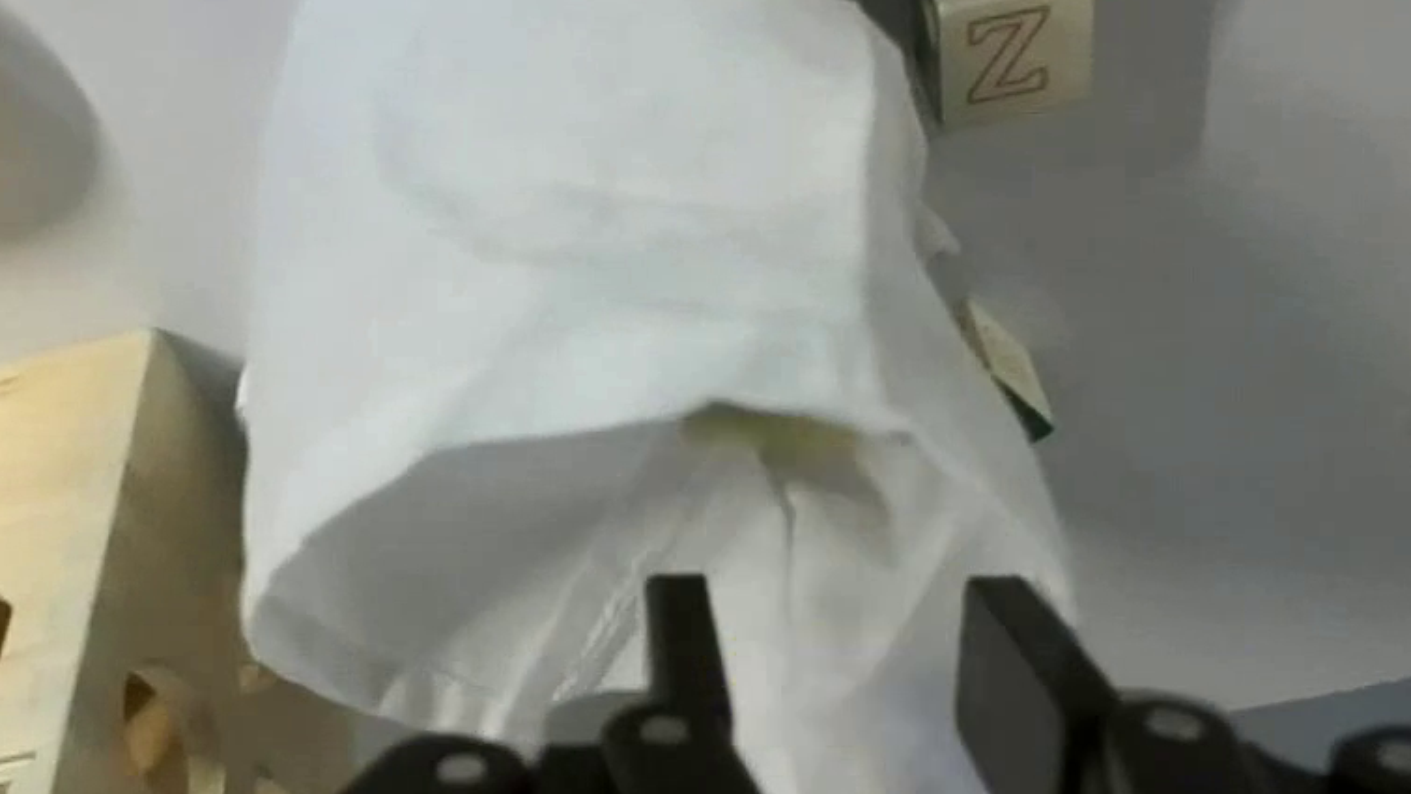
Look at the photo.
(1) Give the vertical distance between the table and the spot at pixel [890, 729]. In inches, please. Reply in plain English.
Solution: Its height is 6.3 inches.
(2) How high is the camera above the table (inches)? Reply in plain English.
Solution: It's 11.0 inches up.
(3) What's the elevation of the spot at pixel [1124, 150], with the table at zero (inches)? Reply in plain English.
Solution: It's 0.0 inches up.
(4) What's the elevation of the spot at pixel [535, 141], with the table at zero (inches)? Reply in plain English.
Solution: It's 4.4 inches up.
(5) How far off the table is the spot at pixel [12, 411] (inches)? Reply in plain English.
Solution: Its height is 0.8 inches.
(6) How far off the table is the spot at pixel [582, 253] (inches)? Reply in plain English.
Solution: Its height is 5.3 inches.
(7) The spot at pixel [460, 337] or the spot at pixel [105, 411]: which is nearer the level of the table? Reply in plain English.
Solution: It's the spot at pixel [105, 411].
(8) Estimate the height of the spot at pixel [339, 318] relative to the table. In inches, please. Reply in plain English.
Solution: It's 5.0 inches up.
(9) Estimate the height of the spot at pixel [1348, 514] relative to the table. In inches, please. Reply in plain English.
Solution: It's 0.0 inches up.
